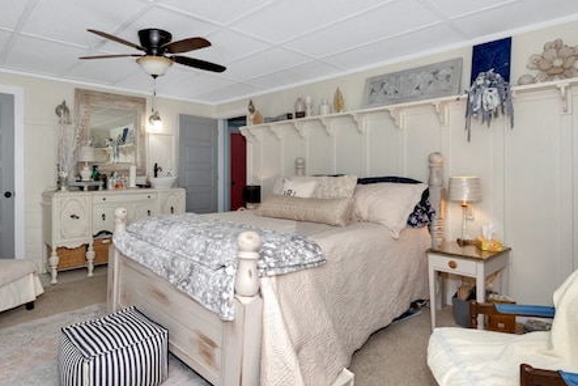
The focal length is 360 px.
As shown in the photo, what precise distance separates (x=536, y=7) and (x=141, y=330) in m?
3.40

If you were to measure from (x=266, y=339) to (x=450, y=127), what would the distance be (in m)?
2.74

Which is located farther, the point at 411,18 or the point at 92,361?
the point at 411,18

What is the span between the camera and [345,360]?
2.02m

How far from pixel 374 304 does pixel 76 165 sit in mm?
4019

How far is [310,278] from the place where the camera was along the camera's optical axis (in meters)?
1.93

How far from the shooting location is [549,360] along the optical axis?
5.52 feet

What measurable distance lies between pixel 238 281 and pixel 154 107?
4.29 metres

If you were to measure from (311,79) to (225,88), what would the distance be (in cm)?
123

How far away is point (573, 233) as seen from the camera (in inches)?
115

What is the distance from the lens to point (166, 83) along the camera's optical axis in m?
4.61

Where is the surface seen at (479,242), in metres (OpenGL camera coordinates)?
(1.50, -0.39, -3.06)

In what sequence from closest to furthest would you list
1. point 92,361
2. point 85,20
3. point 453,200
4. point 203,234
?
point 92,361, point 203,234, point 85,20, point 453,200

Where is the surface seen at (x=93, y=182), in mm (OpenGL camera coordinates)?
(-2589, 139, -4477)

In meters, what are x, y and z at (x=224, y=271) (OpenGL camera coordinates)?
(-0.32, -0.38, -1.73)

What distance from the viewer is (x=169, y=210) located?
489 cm

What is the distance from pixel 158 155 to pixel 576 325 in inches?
195

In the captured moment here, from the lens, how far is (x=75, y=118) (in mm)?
4378

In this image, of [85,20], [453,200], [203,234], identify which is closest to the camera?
[203,234]

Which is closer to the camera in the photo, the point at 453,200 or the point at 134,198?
the point at 453,200

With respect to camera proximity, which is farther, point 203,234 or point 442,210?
point 442,210

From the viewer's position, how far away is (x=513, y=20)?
2933 millimetres

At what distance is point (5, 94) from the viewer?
3.86 m
